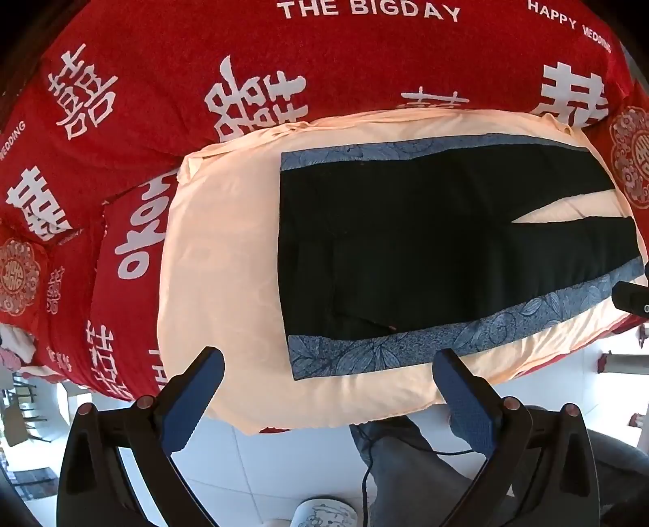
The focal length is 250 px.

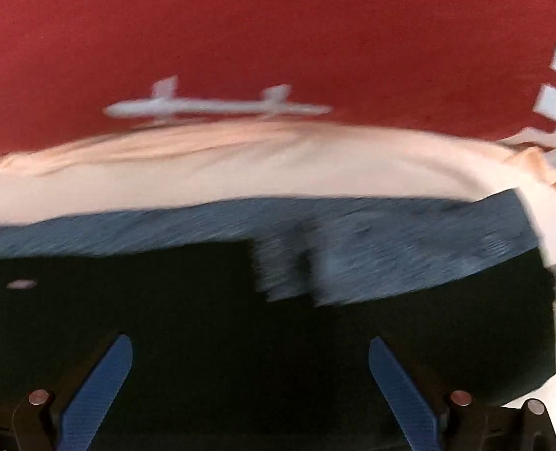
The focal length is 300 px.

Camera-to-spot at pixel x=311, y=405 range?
16.1 cm
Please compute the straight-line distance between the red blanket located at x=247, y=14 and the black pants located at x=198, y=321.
18.2 cm
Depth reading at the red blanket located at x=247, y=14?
13.1 cm
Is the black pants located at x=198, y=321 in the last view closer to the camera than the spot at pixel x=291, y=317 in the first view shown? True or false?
true
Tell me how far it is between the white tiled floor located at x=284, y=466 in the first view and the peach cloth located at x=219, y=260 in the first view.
78.6 cm
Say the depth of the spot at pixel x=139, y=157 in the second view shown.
22.8 cm
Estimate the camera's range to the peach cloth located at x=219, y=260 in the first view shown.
36.5 cm
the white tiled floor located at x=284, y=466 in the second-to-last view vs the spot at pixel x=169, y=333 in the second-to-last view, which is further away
the white tiled floor located at x=284, y=466 in the second-to-last view
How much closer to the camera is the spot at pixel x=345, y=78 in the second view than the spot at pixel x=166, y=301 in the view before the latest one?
18.8 cm
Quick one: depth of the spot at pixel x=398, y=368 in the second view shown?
8.7 cm
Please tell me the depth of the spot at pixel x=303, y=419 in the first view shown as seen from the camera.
32.2 cm
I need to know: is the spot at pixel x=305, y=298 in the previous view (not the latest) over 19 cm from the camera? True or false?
true
